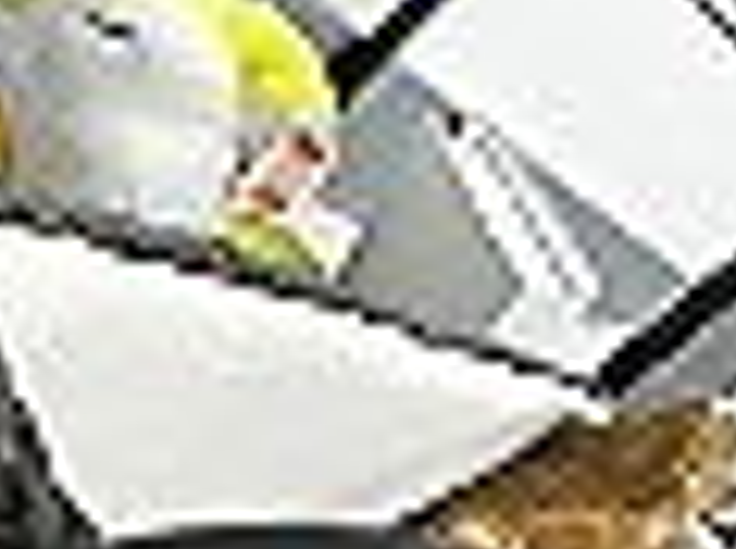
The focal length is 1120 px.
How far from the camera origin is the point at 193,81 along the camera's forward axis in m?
0.582

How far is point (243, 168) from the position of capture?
63.8 centimetres

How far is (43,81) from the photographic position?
0.573 m

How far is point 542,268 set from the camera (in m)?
0.545

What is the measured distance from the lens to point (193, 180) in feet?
1.957

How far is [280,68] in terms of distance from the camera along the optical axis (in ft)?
2.060

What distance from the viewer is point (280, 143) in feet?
2.036

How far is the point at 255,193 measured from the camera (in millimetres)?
626
